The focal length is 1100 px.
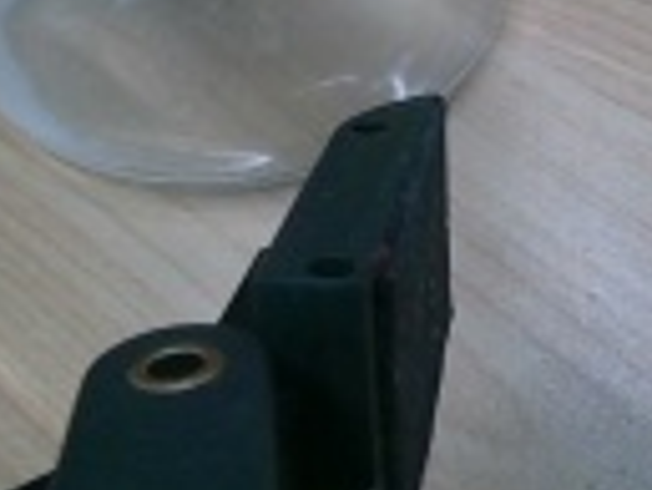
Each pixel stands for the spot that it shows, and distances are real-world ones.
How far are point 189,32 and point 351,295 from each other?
61mm

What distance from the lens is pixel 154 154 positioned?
149mm

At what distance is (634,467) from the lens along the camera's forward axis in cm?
12.2

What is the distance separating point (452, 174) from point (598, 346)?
3.1cm

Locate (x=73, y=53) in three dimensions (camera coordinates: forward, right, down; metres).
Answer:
(0.131, -0.028, -0.022)

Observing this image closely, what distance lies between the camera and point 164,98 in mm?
137

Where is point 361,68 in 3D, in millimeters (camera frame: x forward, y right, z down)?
(137, 5, -22)

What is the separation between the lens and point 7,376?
0.140 metres

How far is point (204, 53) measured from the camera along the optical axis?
0.128 meters

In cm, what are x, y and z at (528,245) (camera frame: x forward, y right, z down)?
(13.9, 2.6, 0.0)

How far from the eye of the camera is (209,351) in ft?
0.236

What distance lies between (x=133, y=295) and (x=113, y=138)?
0.021m

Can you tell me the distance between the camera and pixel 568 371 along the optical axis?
0.424 feet

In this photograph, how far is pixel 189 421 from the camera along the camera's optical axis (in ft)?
0.217

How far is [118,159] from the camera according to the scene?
0.497ft
